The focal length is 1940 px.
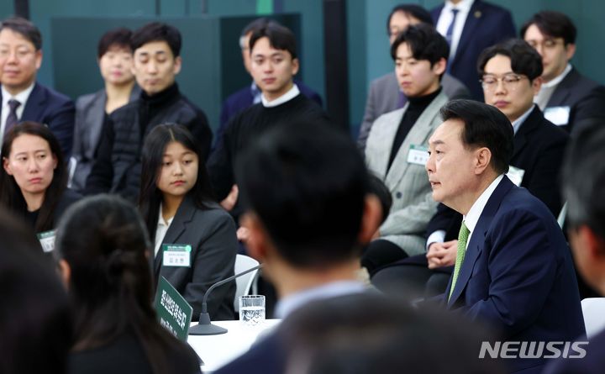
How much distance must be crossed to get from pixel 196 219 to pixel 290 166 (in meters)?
5.67

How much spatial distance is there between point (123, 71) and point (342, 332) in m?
10.1

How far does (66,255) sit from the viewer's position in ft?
11.4

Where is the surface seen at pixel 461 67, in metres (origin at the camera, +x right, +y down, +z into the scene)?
(0.91, -0.68, 11.10)

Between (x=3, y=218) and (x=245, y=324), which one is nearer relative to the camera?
(x=3, y=218)

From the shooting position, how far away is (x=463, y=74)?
11.0m

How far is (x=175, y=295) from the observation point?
5.70 metres

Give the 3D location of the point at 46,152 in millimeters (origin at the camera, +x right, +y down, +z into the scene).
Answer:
(-1189, -160, 9008)

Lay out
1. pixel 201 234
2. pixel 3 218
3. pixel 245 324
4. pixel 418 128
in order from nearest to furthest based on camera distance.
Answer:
pixel 3 218 → pixel 245 324 → pixel 201 234 → pixel 418 128

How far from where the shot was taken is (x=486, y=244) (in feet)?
19.0

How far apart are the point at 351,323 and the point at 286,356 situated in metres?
0.34

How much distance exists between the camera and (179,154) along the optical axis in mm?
8312

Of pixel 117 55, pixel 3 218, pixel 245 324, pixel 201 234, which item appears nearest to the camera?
pixel 3 218

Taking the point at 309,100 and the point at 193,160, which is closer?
the point at 193,160

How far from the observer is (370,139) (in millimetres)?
10055

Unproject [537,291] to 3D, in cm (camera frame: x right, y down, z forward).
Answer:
(67, 30, 551)

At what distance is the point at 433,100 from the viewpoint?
383 inches

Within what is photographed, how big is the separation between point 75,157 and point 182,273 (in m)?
3.85

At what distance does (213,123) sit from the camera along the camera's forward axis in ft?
44.7

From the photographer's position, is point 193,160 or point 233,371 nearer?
point 233,371

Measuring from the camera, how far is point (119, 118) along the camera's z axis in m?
10.6

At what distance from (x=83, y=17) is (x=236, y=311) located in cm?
543

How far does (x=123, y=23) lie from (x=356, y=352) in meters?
11.6
